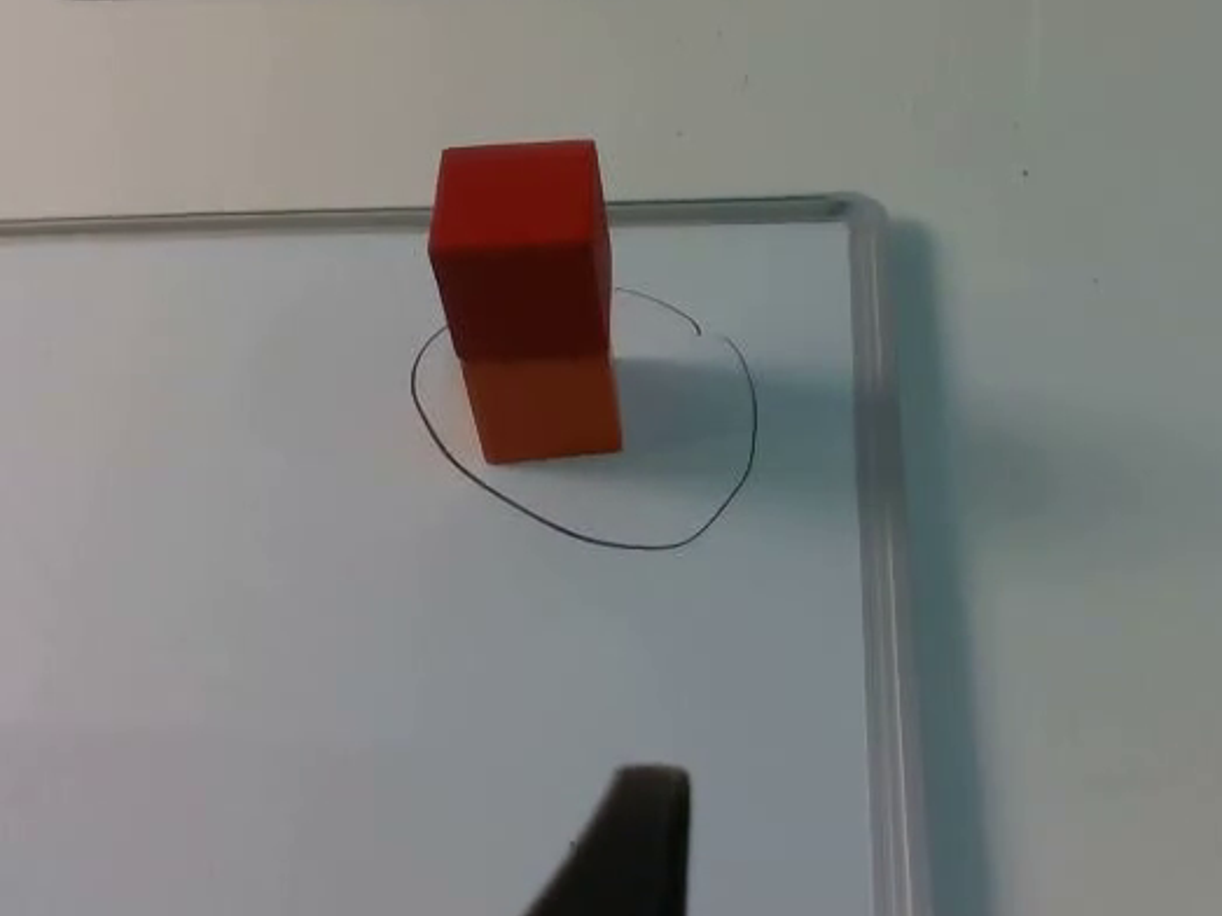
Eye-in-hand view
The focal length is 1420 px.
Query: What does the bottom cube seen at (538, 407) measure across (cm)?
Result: 4.9
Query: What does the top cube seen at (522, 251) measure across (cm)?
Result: 5.4
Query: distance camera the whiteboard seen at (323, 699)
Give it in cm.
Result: 44.3
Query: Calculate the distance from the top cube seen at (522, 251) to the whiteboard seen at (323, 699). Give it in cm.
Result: 15.2
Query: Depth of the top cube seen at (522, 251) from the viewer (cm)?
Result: 43.0
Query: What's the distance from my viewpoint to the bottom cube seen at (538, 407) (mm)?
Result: 482
